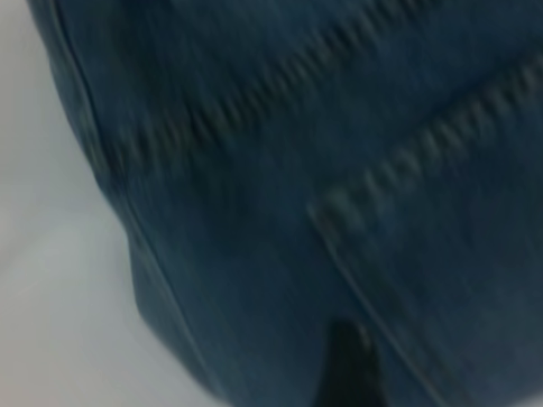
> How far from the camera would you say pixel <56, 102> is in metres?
The camera is 0.272 metres from pixel <56, 102>.
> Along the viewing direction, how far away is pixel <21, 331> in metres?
It's about 0.283 metres away.
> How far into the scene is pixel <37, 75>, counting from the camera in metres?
Depth: 0.273 metres.
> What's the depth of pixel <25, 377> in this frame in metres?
It's 0.284 metres away.
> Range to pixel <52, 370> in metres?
Roughly 0.283 metres.
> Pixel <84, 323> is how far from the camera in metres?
0.280 metres or so.
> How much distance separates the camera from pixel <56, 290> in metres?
Approximately 0.280 metres.
